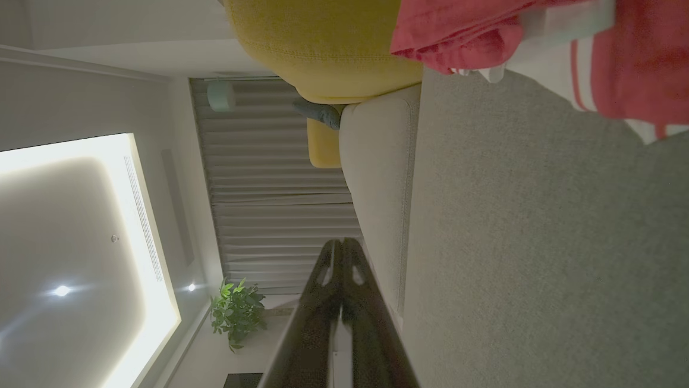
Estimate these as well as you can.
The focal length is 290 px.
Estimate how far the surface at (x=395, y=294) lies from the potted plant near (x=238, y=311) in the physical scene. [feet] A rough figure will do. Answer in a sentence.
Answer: The estimated distance from the surface at (x=395, y=294) to the potted plant near (x=238, y=311) is 11 feet.
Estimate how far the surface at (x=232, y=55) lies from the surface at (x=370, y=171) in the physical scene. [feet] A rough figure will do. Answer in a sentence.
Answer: The estimated distance from the surface at (x=232, y=55) to the surface at (x=370, y=171) is 6 feet.
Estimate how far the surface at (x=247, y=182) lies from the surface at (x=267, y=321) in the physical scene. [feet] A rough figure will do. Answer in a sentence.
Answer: The estimated distance from the surface at (x=247, y=182) to the surface at (x=267, y=321) is 6 feet.
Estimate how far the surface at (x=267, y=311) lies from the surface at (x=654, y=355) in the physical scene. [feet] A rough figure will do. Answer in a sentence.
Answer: The estimated distance from the surface at (x=267, y=311) to the surface at (x=654, y=355) is 13 feet.
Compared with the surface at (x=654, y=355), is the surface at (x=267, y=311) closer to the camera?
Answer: No.
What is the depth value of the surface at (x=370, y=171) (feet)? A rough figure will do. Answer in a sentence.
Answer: The surface at (x=370, y=171) is at a depth of 3 feet.
